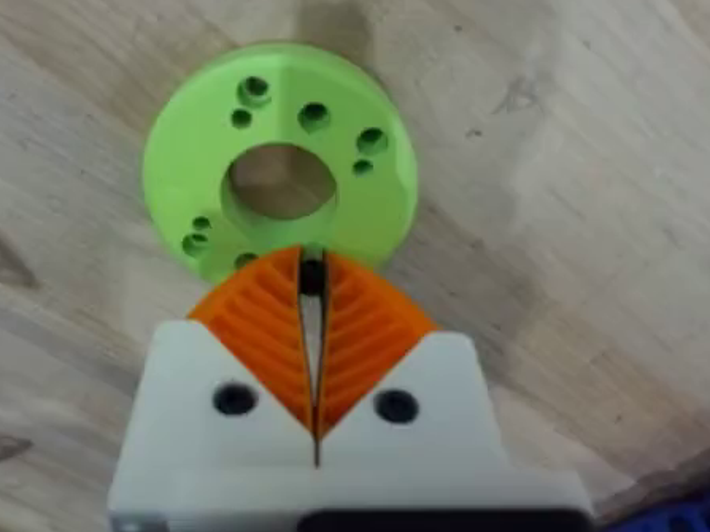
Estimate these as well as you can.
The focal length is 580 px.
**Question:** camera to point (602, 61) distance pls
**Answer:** 187mm

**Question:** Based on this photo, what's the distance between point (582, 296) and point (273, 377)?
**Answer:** 141mm

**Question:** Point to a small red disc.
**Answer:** Not in frame

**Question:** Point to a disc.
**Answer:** (277, 181)

